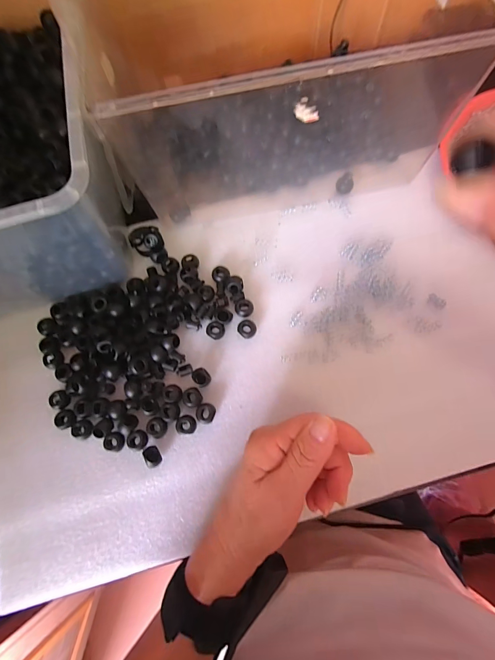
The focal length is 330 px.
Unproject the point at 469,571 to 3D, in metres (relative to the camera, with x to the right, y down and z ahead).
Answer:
(0.433, 0.472, 0.634)

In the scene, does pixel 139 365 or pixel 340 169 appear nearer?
pixel 139 365

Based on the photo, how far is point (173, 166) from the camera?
0.365 m

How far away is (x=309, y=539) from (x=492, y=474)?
92.0cm

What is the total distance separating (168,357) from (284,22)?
0.437 metres

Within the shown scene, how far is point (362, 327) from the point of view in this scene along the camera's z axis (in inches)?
11.99

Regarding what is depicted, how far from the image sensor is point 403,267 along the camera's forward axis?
0.319m

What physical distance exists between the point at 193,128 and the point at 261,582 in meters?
0.451

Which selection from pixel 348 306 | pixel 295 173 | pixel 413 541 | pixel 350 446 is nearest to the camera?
pixel 350 446

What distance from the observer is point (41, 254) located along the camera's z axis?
0.798 ft

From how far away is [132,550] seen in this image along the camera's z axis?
26.6cm

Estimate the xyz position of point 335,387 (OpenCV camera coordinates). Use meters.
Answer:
(0.080, 0.052, 0.293)

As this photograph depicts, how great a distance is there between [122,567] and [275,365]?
0.680 feet

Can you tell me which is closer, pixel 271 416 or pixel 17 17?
pixel 271 416

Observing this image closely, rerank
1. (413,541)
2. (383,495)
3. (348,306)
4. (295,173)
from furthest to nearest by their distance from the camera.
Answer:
1. (413,541)
2. (295,173)
3. (348,306)
4. (383,495)

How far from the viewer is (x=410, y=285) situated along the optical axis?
31.3cm

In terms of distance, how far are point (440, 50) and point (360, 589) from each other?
42.9 centimetres

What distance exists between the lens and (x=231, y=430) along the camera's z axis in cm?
28.9

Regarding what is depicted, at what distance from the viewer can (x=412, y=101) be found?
1.166 feet

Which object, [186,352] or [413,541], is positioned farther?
[413,541]

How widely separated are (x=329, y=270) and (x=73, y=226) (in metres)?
0.224

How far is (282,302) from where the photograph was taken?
0.316 metres

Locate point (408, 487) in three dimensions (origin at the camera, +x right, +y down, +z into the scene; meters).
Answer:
(0.134, 0.131, 0.271)
